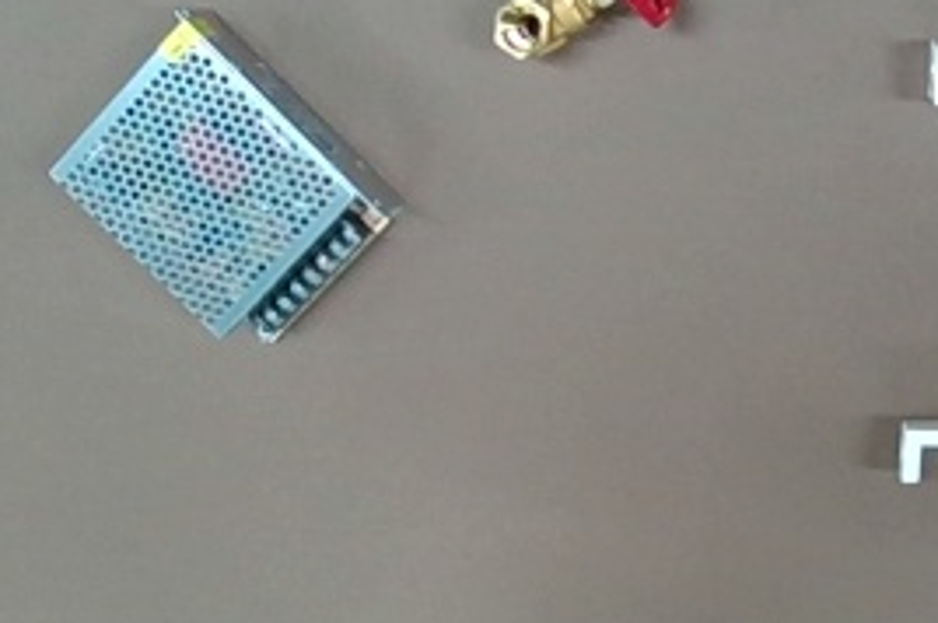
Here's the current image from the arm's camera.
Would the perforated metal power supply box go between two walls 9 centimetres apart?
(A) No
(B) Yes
(A) No
